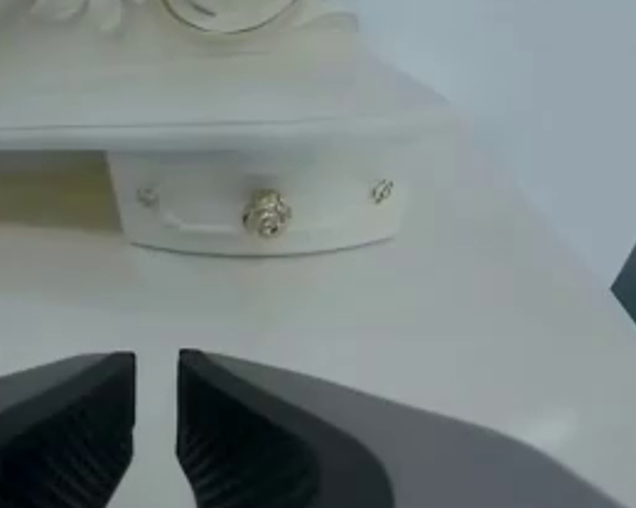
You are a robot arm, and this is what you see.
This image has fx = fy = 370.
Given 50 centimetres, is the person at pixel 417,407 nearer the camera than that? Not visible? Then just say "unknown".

unknown

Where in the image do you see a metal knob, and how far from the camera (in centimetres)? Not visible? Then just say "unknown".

261,212, 21.3 centimetres

